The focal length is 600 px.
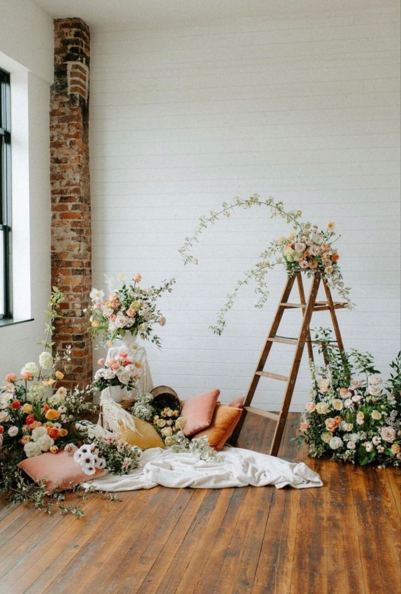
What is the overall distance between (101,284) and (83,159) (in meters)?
1.27

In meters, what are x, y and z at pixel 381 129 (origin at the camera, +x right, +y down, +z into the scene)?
(1.71, -1.58, 5.70)

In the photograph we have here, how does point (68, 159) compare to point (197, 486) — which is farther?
point (68, 159)

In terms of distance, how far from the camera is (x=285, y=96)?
19.2 ft

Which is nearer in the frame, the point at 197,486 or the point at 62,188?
the point at 197,486

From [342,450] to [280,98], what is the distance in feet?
11.0

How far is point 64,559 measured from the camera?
9.90 feet

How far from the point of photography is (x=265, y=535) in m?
3.27

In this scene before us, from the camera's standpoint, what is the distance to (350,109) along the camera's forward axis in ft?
18.8

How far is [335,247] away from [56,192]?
280 cm

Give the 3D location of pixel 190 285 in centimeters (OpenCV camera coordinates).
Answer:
(-10, -12, 608)

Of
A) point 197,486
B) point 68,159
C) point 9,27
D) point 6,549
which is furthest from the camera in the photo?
point 68,159

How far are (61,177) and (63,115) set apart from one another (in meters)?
0.61

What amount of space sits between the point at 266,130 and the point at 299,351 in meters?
2.38

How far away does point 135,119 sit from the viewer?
613 centimetres

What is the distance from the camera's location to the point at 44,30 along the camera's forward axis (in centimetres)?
575

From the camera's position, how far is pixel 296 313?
5.95 m

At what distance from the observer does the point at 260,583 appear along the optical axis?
2783 millimetres

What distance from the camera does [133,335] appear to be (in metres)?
5.01

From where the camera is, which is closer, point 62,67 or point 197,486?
point 197,486

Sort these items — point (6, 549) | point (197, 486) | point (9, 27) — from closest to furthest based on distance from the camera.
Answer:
point (6, 549)
point (197, 486)
point (9, 27)

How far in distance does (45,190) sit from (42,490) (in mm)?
3162

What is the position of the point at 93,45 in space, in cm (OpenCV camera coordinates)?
(-109, -256, 616)
